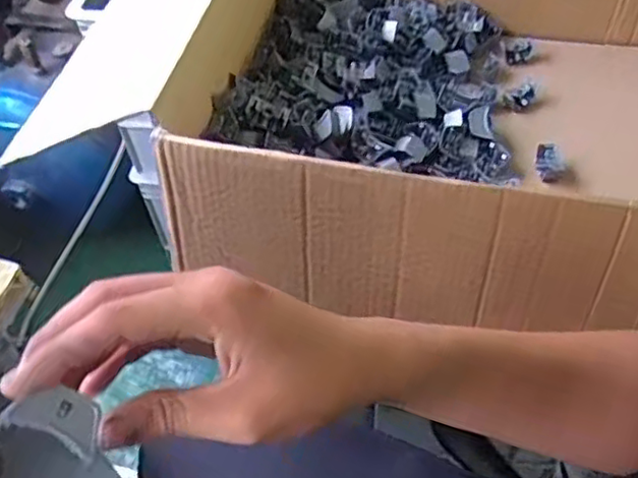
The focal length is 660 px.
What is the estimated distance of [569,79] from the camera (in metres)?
0.83

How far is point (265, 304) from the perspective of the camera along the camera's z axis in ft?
0.94

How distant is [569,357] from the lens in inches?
14.50

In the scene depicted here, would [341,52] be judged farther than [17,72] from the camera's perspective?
No

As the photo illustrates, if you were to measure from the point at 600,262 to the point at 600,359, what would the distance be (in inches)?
4.48

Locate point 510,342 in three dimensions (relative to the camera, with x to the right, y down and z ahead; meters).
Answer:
(0.106, 0.057, 0.363)

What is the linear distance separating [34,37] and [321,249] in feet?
3.17

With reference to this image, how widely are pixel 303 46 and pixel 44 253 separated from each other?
3.847 ft

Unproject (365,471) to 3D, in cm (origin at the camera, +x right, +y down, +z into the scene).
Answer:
(3.7, 18.6, 52.3)

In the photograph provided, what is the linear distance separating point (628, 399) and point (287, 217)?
0.880ft

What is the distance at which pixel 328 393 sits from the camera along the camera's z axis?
0.29 m

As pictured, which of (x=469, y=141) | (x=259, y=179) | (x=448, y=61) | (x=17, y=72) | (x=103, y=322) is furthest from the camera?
(x=17, y=72)

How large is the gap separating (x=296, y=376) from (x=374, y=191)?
21.9 cm

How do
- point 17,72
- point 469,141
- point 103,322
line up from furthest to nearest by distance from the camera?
point 17,72 > point 469,141 > point 103,322

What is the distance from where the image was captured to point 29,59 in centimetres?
120.3

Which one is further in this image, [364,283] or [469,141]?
[469,141]

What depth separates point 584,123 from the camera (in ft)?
2.91

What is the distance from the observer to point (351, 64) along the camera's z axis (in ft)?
2.30

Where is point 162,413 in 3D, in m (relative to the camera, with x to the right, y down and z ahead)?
(-0.066, 0.073, 0.276)

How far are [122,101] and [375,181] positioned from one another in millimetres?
692

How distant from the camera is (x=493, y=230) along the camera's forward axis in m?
0.48

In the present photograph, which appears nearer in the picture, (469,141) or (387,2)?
(469,141)

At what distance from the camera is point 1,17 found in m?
1.35
